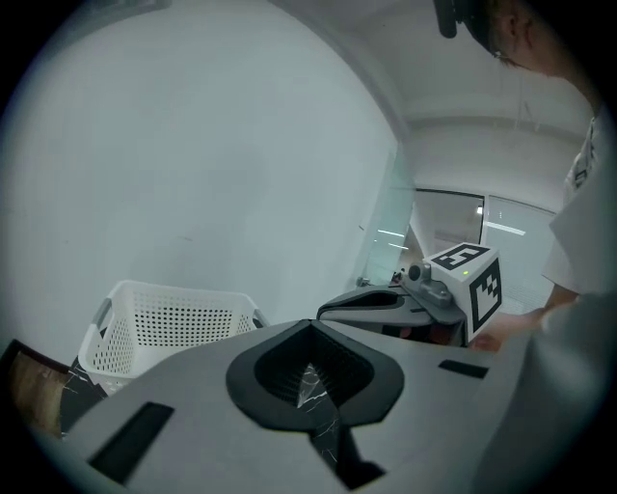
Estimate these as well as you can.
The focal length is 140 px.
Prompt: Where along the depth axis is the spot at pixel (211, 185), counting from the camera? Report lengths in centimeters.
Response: 48.1cm

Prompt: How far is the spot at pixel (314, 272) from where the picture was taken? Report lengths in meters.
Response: 0.920m

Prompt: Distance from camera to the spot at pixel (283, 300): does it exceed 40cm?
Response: yes

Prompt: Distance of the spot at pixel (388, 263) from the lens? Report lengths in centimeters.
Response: 149.2cm

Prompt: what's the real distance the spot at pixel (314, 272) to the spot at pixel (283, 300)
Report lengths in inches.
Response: 10.2in

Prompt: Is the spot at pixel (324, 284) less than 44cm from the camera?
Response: no

